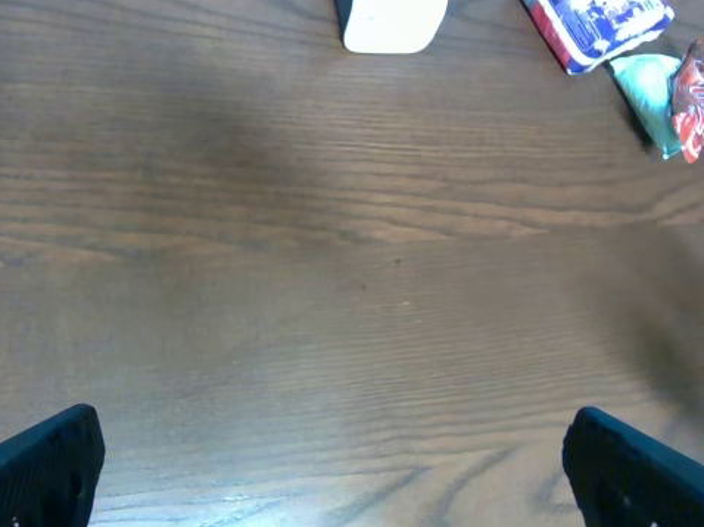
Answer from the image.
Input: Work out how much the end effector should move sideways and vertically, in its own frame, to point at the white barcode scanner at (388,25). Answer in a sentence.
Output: Shift 5.0 centimetres right and 7.7 centimetres up.
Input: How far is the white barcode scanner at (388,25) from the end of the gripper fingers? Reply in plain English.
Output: Distance from the fingertips to the white barcode scanner at (388,25): 41.1 centimetres.
